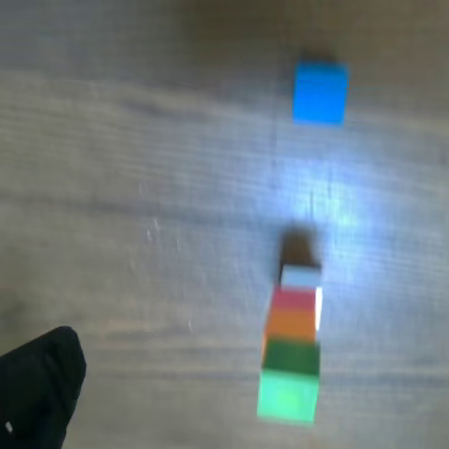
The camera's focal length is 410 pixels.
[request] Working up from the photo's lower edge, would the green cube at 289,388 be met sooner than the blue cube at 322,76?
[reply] Yes.
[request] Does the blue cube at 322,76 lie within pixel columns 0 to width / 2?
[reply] No.
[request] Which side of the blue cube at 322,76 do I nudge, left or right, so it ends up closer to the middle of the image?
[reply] Right.
